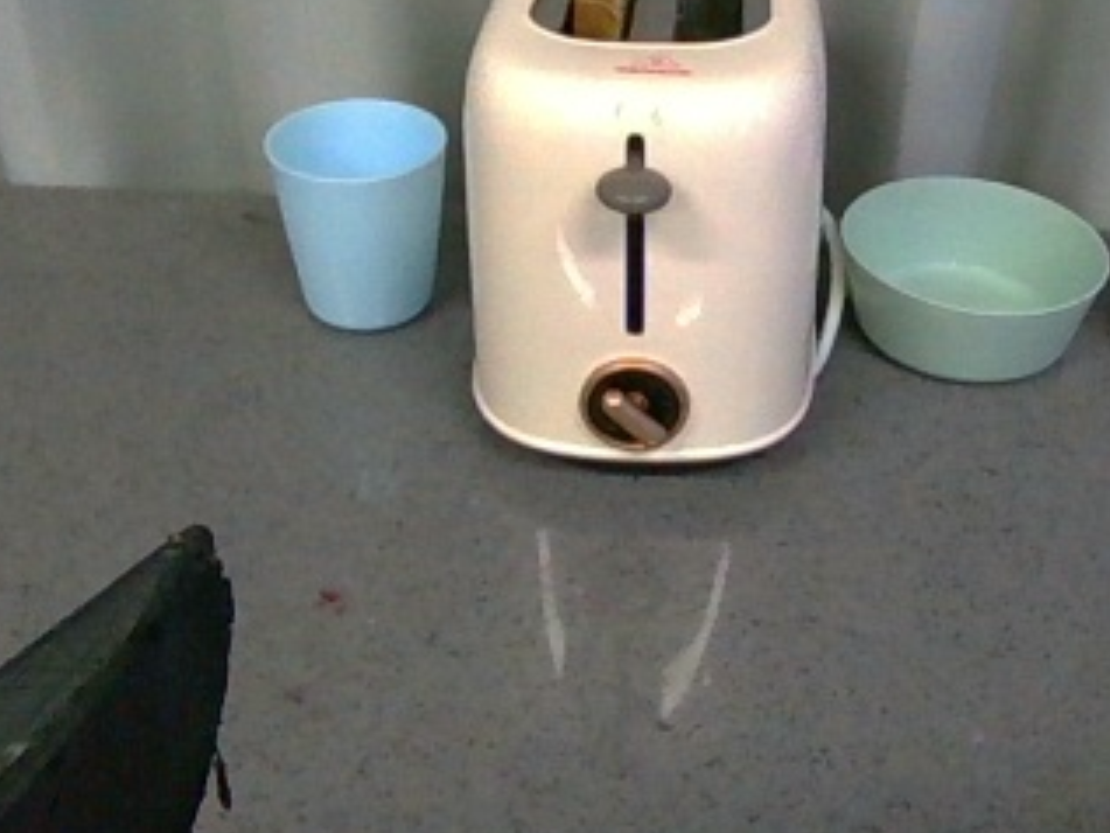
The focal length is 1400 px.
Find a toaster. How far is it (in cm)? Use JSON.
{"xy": [649, 229], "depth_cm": 46.9}
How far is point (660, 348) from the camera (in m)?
0.498
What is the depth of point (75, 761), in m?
0.077
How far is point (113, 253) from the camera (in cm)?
68.8
